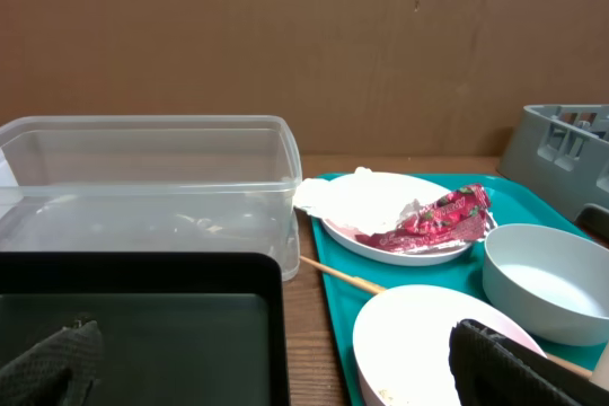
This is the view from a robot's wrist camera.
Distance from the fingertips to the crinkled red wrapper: 32.6 centimetres.
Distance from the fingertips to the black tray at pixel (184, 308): 24.1 centimetres.
